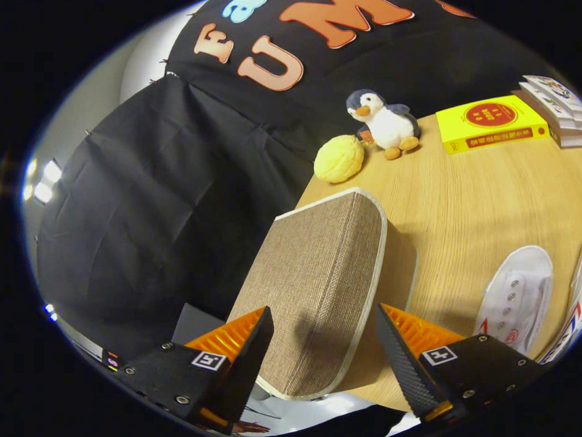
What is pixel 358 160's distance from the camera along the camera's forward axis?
56.0 centimetres

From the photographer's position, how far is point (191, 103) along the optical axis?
953mm

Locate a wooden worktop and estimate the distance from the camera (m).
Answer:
(478, 193), 0.232 m

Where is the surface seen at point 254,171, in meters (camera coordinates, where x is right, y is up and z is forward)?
(-0.210, 0.298, 1.106)

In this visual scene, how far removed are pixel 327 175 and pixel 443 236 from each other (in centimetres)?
41.5

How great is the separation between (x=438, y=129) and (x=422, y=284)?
0.458 m

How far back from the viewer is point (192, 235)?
3.195 ft

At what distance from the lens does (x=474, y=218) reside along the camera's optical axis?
0.718 ft

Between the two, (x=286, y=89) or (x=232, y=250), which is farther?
(x=232, y=250)

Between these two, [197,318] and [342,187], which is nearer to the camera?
[342,187]

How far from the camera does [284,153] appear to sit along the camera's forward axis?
3.659 feet

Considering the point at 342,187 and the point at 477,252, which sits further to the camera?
the point at 342,187

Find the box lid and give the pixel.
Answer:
(320,280)

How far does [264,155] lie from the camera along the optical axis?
108.0cm

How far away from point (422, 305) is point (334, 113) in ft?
2.939

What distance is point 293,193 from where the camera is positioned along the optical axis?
1.154 meters

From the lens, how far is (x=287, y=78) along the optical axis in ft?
2.299

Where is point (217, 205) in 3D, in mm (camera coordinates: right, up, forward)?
(-392, 77, 1038)

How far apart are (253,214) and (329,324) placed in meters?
1.019
